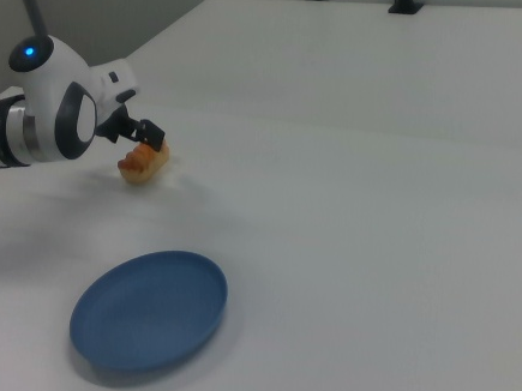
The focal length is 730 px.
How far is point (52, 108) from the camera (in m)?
1.028
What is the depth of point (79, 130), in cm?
105.0
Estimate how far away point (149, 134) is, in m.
1.250
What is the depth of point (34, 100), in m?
1.028
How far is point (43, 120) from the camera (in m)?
1.025
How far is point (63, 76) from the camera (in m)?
1.047
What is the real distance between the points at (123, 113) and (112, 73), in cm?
8.1
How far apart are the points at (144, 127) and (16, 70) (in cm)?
26.0
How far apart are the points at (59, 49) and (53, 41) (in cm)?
1.6
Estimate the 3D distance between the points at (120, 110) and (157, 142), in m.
0.093
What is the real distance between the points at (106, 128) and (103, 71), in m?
0.098
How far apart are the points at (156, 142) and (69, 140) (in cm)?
24.6
